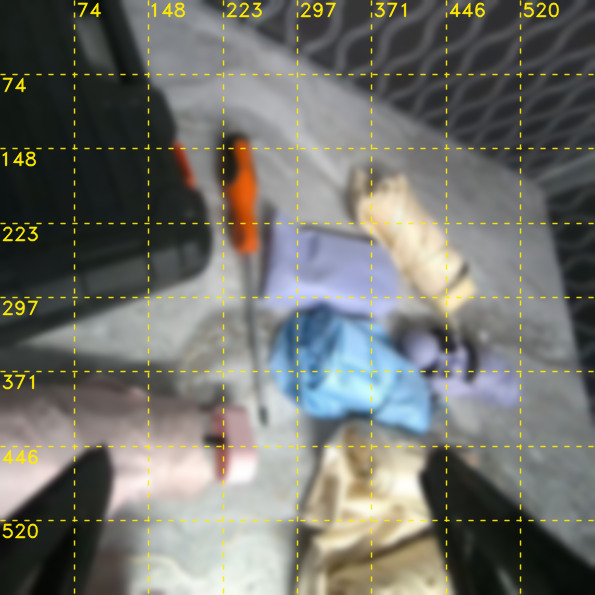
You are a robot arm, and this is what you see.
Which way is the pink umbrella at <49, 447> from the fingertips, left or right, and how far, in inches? Left by 4.6 inches.
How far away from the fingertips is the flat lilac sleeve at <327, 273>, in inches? Around 10.2 inches.
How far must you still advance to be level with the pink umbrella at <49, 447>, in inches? Around 2.2 inches.
